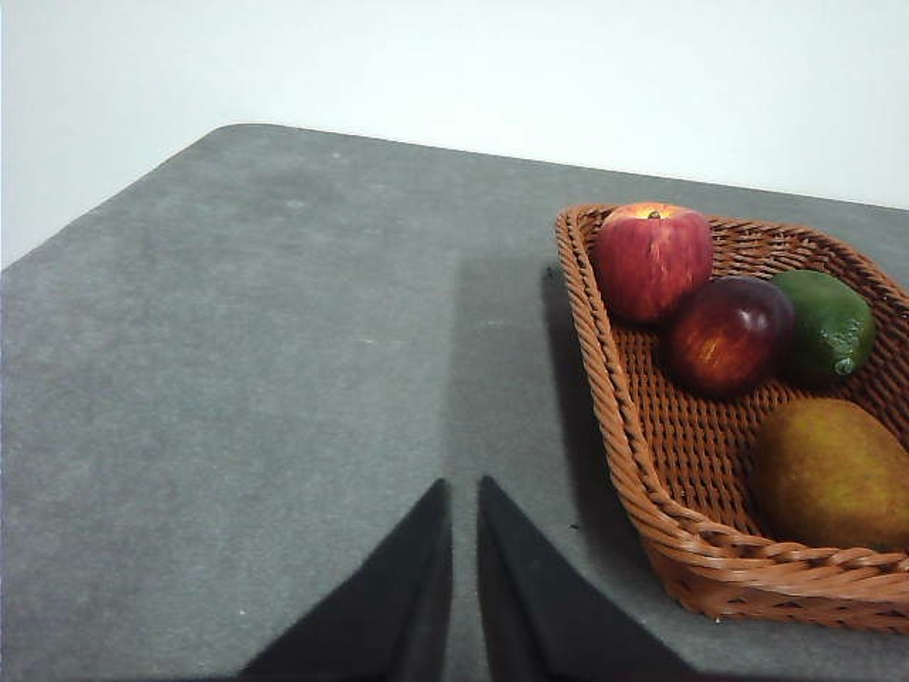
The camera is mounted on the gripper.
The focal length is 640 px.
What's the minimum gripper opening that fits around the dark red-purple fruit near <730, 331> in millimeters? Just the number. 56
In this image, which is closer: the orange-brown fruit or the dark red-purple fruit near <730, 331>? orange-brown fruit
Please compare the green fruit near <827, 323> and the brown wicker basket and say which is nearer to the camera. brown wicker basket
